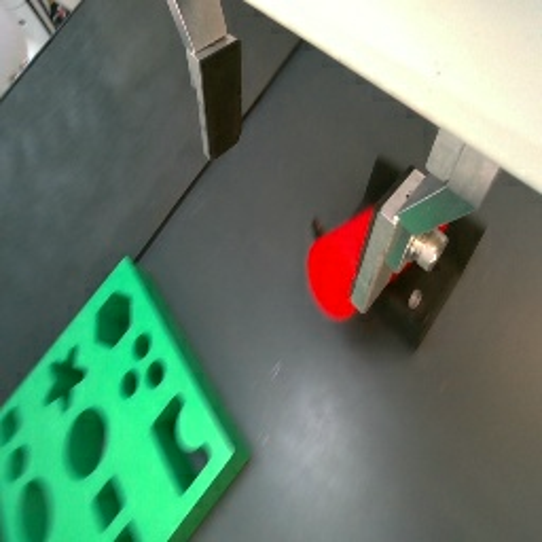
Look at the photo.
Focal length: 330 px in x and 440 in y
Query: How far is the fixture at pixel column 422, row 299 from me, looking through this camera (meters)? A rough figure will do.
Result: That's 0.33m.
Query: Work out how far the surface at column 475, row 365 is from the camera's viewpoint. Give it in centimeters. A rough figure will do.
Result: Around 31cm.
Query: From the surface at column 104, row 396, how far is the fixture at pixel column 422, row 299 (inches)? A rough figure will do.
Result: Around 14in.
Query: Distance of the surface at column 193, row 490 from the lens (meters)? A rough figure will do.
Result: 0.30m.
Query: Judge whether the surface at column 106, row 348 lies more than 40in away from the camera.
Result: No
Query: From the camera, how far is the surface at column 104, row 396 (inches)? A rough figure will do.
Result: The camera is 14in from the surface at column 104, row 396.
